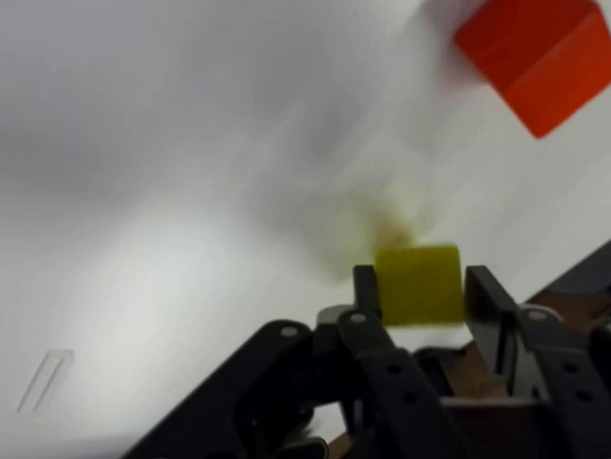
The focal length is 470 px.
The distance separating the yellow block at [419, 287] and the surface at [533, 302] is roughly 207 millimeters.
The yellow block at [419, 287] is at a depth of 167 millimeters.
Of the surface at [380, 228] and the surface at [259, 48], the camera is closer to the surface at [259, 48].
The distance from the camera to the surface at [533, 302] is 329 millimeters.
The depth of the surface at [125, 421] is 263 millimeters.
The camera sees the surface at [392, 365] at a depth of 98 millimeters.
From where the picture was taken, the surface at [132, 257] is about 161 millimeters away.
